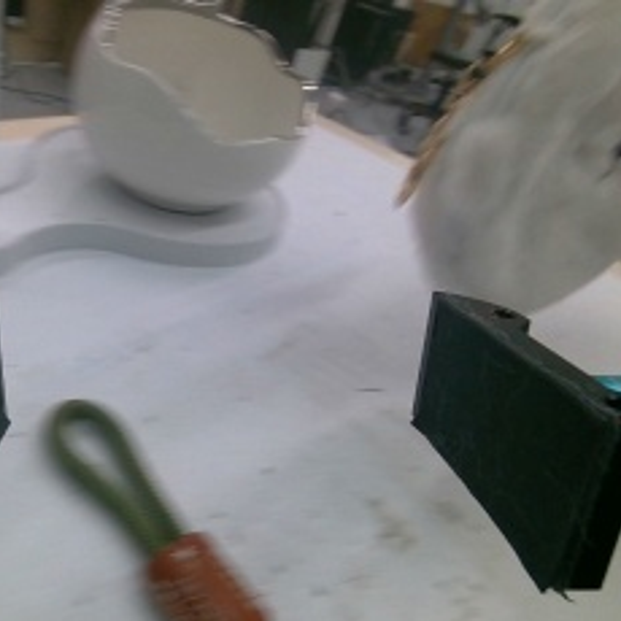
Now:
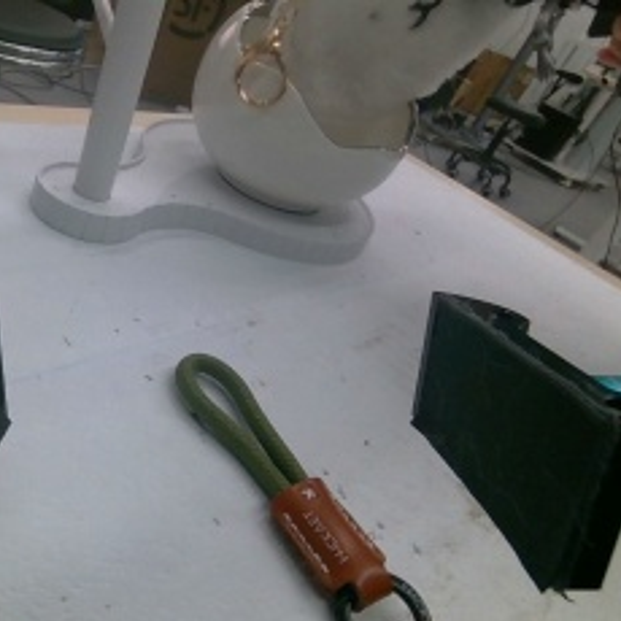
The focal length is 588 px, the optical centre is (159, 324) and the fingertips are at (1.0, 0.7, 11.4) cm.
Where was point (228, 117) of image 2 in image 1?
[110, 121]
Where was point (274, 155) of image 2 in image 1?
[160, 158]
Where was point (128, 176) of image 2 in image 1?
[11, 200]
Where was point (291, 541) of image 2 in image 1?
[163, 613]
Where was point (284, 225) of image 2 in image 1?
[184, 230]
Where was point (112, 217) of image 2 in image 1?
out of view
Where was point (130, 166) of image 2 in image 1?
[12, 187]
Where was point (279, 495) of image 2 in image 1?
[155, 558]
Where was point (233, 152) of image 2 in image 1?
[121, 158]
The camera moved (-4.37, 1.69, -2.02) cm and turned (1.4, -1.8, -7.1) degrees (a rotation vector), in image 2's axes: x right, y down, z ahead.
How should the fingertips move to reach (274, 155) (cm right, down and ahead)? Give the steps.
In image 1: (160, 158)
Lens distortion: small
Without the rotation = (160, 158) rotated by (-1.4, 1.8, 7.1) degrees = (198, 176)
Shift in x = 198 - 274 = -76 px
Pixels from centre = 198 - 159 = 39 px
Depth = (focal length * move right - pixels from centre * move ahead) / shift = (588 * (-4.37) - 39 * (-2.02)) / (-76) = (-2569.56 - (-78.78)) / (-76) = -2490.78 / (-76) = 32.8 cm
Right of the camera = (x - centre x) * depth / focal length = (274 - 159) * 32.8 / 588 = 6.4 cm
Down from the camera = (y - centre y) * depth / focal length = (155 - 324) * 32.8 / 588 = -9.4 cm
From the fingertips = (right, down, depth) - fingertips = (6.4, -9.4, 32.8) - (1.0, 0.7, 11.4) = (5.4, -10.1, 21.4) cm
Between the fingers? no
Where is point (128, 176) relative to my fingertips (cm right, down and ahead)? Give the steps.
In image 1: (11, 200)
Lens distortion: small
Without the rotation = (11, 200) rotated by (-1.4, 1.8, 7.1) degrees = (46, 200)
Shift in x = 46 - 128 = -82 px
Pixels from centre = 46 - 159 = -113 px
Depth = (focal length * move right - pixels from centre * move ahead) / shift = (588 * (-4.37) - (-113) * (-2.02)) / (-82) = (-2569.56 - 228.26) / (-82) = -2797.82 / (-82) = 34.1 cm
Right of the camera = (x - centre x) * depth / focal length = (128 - 159) * 34.1 / 588 = -1.8 cm
Down from the camera = (y - centre y) * depth / focal length = (176 - 324) * 34.1 / 588 = -8.6 cm
From the fingertips = (right, down, depth) - fingertips = (-1.8, -8.6, 34.1) - (1.0, 0.7, 11.4) = (-2.8, -9.3, 22.7) cm
Between the fingers? no
